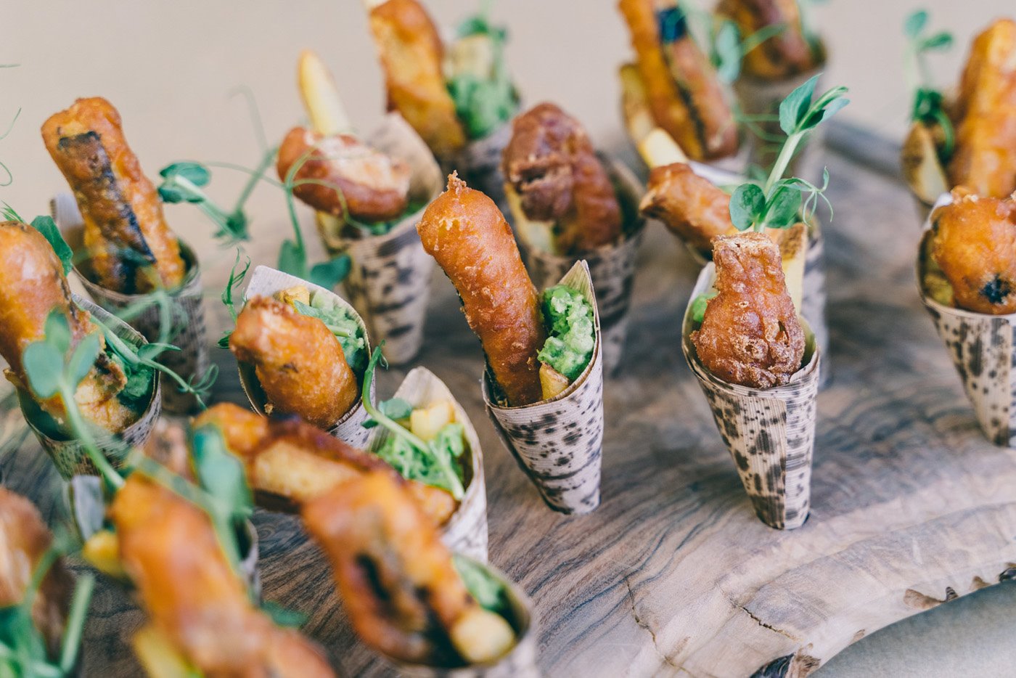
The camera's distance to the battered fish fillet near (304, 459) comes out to 35.0 cm.
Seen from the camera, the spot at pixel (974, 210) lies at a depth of 40.6 cm.
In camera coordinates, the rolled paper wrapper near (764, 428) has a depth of 39.5 cm.
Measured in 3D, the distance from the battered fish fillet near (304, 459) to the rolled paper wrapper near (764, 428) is 13.2 cm.
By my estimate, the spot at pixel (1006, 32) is 45.5 cm from the camera.
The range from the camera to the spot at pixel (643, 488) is 43.3 cm.
